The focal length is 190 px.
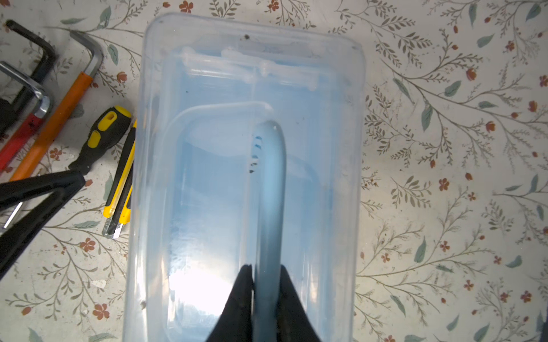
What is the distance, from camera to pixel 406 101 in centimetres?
25.9

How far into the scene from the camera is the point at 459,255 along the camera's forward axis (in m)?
0.264

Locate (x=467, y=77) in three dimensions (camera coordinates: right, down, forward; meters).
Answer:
(0.284, -0.117, 0.268)

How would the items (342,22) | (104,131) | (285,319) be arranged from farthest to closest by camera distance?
(342,22) → (104,131) → (285,319)

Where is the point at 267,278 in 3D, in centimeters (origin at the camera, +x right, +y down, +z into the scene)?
(0.1, 4.0, 7.3)

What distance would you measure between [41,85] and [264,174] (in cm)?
30.2

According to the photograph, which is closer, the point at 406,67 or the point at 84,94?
the point at 84,94

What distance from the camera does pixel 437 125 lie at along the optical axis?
0.263 meters

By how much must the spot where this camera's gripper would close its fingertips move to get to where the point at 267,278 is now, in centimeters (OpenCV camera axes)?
(0.2, -1.1, -2.1)

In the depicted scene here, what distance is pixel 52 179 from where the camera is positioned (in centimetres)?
12.2

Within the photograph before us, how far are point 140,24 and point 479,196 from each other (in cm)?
49.3

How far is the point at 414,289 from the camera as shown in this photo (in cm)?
25.8

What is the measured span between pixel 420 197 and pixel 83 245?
1.398ft

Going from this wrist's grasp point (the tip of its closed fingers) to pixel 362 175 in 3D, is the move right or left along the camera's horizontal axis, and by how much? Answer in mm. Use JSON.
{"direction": "right", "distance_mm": 131}

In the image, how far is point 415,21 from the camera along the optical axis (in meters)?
0.261

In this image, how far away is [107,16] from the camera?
225 mm

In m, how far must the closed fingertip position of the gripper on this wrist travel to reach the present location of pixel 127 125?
0.217

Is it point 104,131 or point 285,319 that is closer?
point 285,319

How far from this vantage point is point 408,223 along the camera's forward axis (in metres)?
0.258

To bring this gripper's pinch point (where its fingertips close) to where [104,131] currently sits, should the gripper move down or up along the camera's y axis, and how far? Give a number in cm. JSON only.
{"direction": "up", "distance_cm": 8.5}

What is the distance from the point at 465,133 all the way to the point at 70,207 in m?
0.514

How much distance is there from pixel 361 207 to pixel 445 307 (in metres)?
0.178

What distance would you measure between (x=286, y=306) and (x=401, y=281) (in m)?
0.277

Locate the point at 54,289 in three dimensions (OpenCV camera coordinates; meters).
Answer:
(-0.238, 0.132, 0.218)

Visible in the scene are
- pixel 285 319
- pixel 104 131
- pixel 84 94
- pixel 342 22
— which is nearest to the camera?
pixel 285 319

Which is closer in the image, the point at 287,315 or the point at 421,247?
the point at 287,315

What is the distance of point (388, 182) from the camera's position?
0.839 ft
